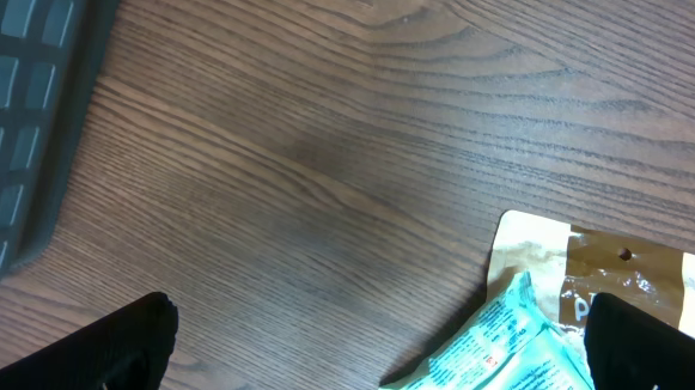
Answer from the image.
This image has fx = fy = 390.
The TCP, moving up or down in the tool frame to center on the teal packet near 507,354, needs to go 5 inches down.
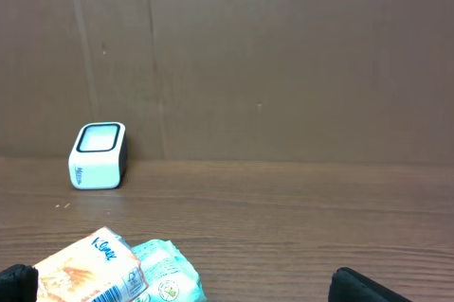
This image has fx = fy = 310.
The TCP, moving up or down in the tool frame to center on the teal pack near 172,297, needs to go 3 inches down.
